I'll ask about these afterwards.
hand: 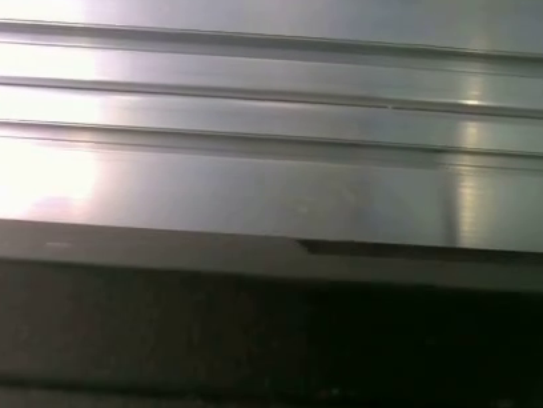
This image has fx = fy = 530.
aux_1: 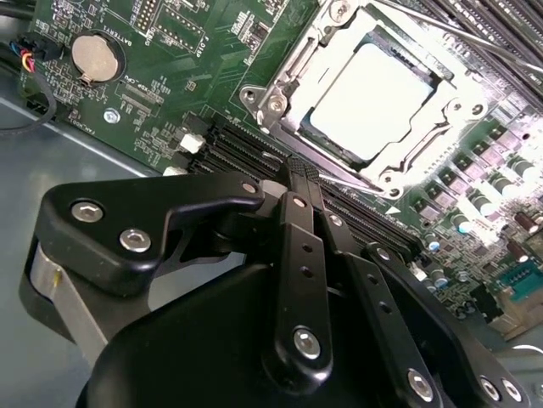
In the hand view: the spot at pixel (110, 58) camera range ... 0.215 m
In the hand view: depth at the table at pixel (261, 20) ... 0.213 m
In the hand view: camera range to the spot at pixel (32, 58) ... 0.215 m
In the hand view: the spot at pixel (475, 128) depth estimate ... 0.218 m
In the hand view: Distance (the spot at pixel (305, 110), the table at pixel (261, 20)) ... 0.040 m
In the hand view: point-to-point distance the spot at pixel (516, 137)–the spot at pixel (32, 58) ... 0.202 m
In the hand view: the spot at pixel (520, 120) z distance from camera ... 0.218 m
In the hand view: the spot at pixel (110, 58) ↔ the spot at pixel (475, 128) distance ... 0.153 m
